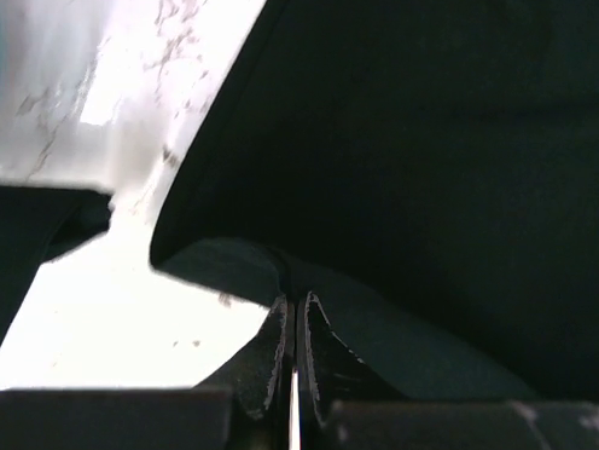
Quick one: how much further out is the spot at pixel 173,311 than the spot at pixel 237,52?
3.8 centimeters
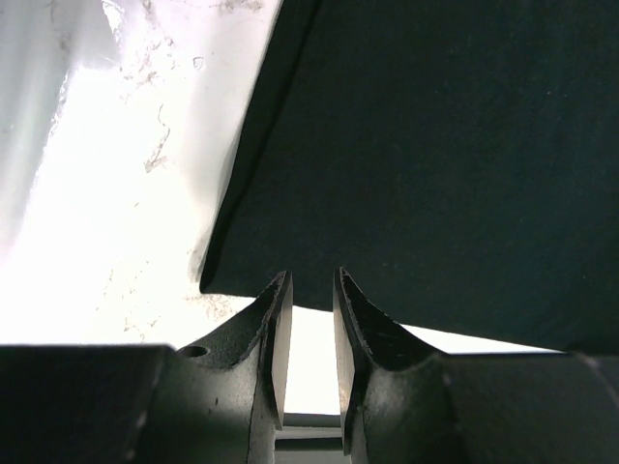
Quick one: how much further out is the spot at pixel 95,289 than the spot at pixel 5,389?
14.5 centimeters
